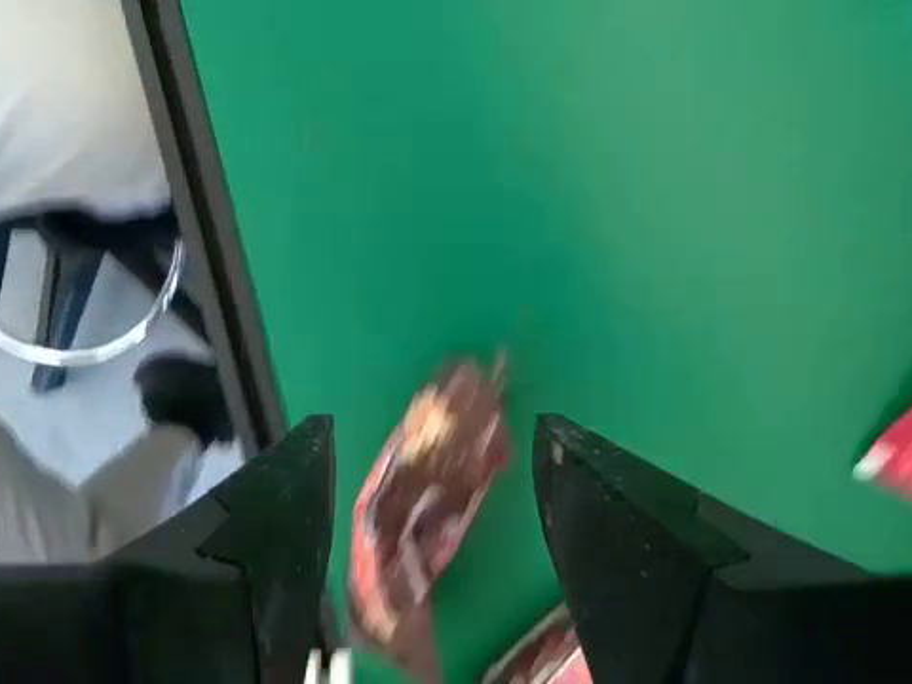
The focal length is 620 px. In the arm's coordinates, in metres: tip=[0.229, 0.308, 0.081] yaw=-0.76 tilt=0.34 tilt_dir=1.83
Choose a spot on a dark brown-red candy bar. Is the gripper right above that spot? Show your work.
Dark brown-red candy bar: at (443, 456)
Where the gripper would land: (493, 354)
Offset right in the image ≈ -0.010 m
Offset up in the image ≈ -0.025 m
Image right, in the arm's axes = (cos(yaw), sin(yaw)) = (cos(-0.76), sin(-0.76)) = (0.725, -0.689)
Image up, in the arm's axes = (-sin(yaw), cos(yaw)) = (0.689, 0.725)
Move = offset right × image right + offset up × image up = -0.010 × (0.725, -0.689) + (-0.025) × (0.689, 0.725) = (-0.024, -0.011) m
Goal = tip + move = (0.229, 0.308) + (-0.024, -0.011) = (0.205, 0.297) m
Distance to move = √((-0.024)² + (-0.011)²) = 0.026 m
Lined up (within 0.02 m)? 0.026 ≥ 0.02, so no
